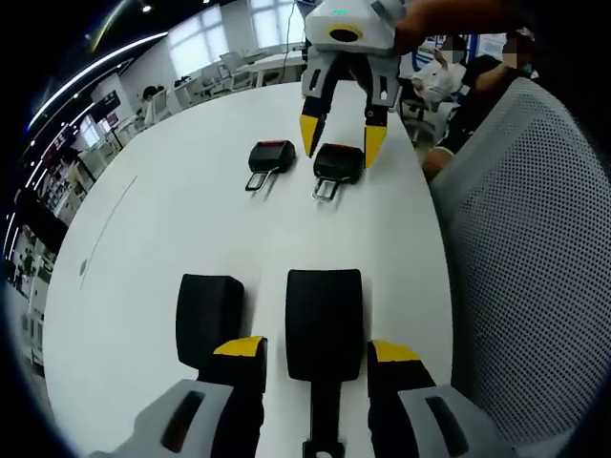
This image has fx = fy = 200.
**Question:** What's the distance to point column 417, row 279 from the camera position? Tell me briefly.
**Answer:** Looks like 15.6 centimeters.

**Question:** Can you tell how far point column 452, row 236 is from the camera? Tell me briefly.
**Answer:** It's 19.7 centimeters away.

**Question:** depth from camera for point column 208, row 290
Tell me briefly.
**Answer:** Close to 13.2 centimeters.

